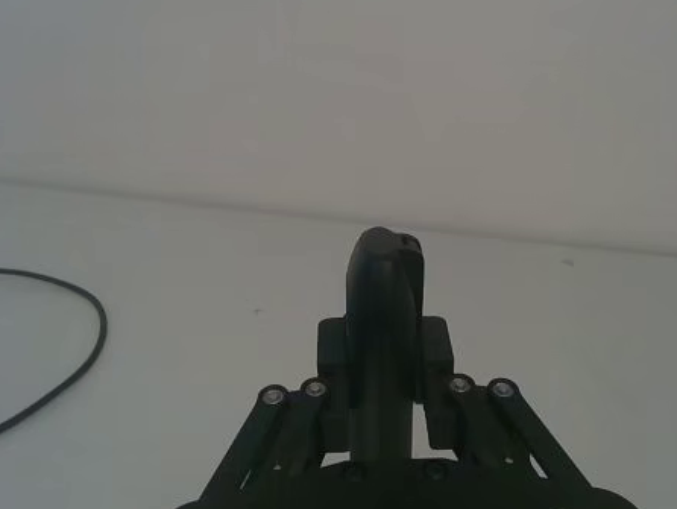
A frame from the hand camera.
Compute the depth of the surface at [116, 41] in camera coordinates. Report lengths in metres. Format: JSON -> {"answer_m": 0.58}
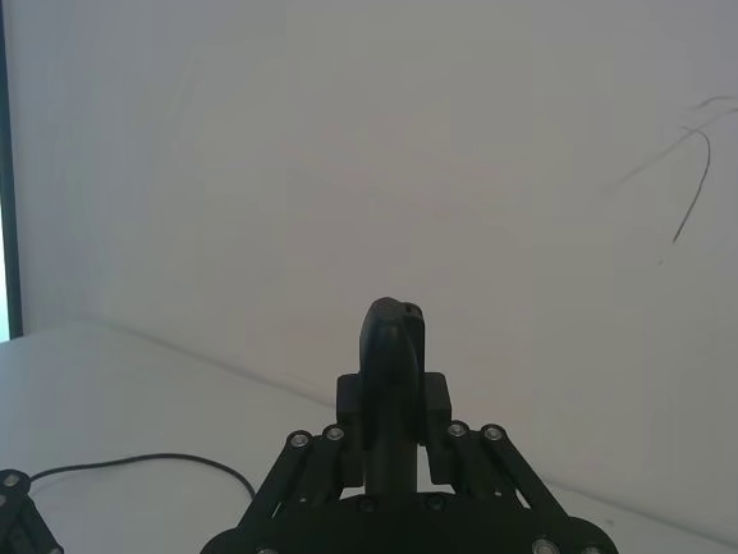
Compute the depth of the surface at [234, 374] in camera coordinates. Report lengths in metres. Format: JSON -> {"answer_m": 0.74}
